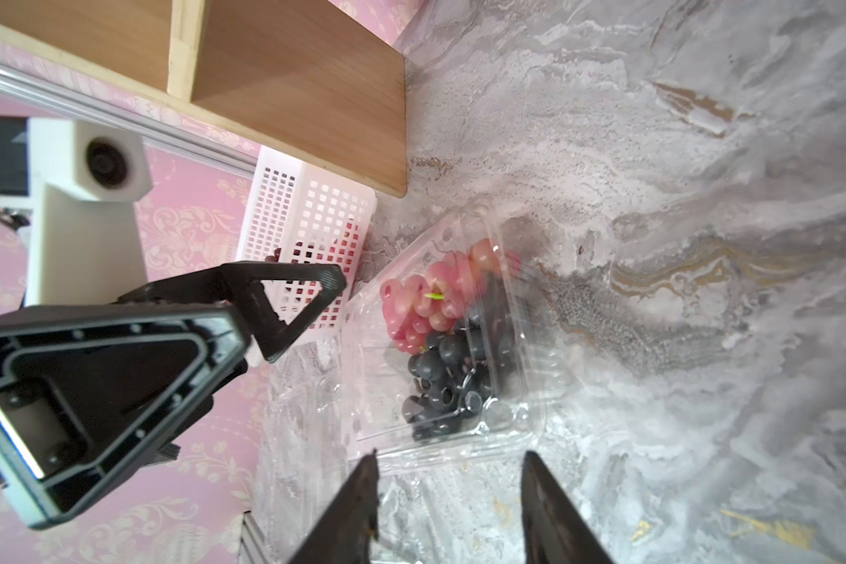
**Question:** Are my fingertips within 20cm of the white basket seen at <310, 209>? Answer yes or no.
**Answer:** No

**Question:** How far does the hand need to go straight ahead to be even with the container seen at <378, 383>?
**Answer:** About 21.6cm along the axis.

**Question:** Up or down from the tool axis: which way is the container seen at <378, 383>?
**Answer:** Go down.

